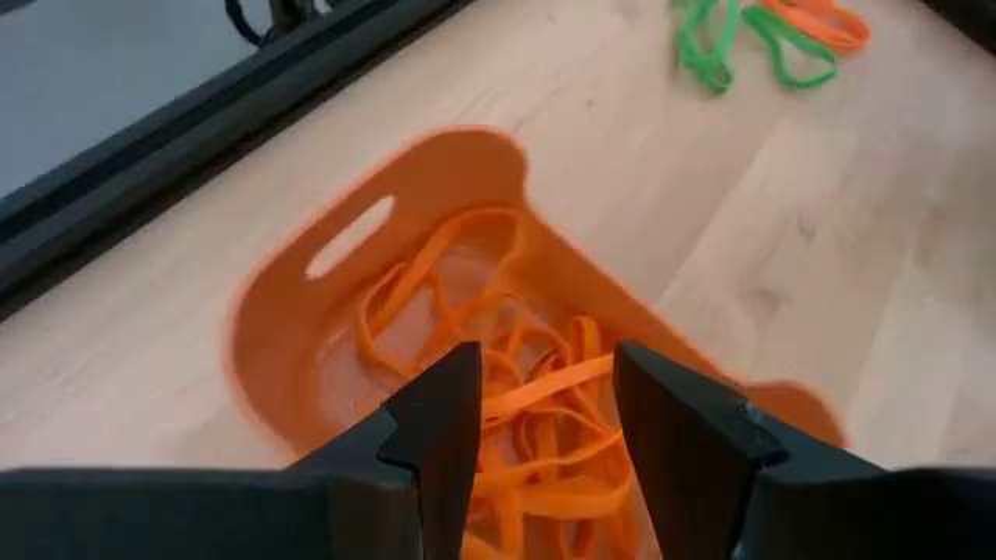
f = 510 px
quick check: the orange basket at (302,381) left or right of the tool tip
In the photo, the orange basket at (302,381) is found to the left of the gripper.
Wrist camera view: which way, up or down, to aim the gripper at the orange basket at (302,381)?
Going by the hand-eye camera, the hand must shift toward the orange basket at (302,381) down.
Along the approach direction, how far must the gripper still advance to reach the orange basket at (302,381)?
The gripper's remaining advance to be level with the orange basket at (302,381) is 37 mm.
